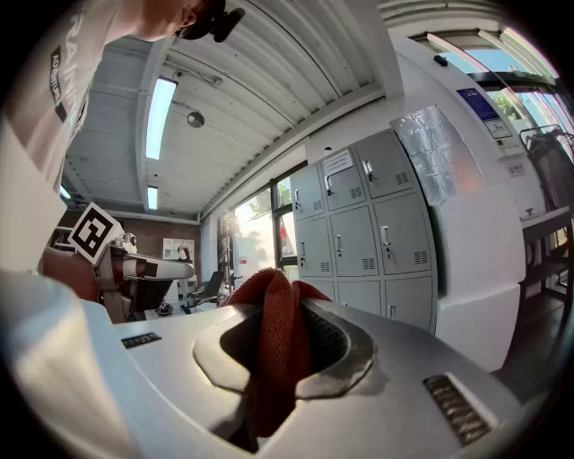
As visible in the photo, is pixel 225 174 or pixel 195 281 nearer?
pixel 225 174

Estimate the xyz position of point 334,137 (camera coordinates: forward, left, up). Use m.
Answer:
(1.421, -0.555, 1.126)

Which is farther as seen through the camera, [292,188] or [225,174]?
[225,174]

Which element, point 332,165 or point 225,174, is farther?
point 225,174

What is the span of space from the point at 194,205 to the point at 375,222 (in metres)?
4.58

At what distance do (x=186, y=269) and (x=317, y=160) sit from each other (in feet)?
3.72

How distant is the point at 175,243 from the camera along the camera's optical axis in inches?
142.23

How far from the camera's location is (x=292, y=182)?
3.923 feet

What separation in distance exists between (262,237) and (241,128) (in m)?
1.90

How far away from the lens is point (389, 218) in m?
0.67

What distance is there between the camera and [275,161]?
2.09m

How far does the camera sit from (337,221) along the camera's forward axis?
888 mm

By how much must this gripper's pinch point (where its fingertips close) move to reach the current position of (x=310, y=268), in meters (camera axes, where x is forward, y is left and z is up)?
(0.883, -0.174, -0.236)

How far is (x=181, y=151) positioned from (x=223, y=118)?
99.8 cm

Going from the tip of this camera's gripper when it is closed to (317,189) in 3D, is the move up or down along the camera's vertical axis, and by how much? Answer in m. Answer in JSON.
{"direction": "up", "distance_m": 0.367}

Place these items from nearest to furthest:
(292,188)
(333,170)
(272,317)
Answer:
(272,317)
(333,170)
(292,188)

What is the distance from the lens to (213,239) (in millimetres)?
3845

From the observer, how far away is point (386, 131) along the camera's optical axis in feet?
2.23

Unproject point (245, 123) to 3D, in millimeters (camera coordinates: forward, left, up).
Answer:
(1549, 596, 1479)

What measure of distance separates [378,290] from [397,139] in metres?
0.96

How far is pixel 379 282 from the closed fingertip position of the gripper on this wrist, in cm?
81.9

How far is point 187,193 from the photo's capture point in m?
2.96

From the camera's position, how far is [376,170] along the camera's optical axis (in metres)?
0.73

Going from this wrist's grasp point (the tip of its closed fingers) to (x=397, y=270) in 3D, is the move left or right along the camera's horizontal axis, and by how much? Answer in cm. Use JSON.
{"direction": "right", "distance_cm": 61.1}

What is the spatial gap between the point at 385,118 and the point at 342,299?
1798 millimetres

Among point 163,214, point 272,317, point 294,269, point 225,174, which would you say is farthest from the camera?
point 163,214

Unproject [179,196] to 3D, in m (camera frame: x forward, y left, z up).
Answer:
(3.026, 2.913, 0.894)
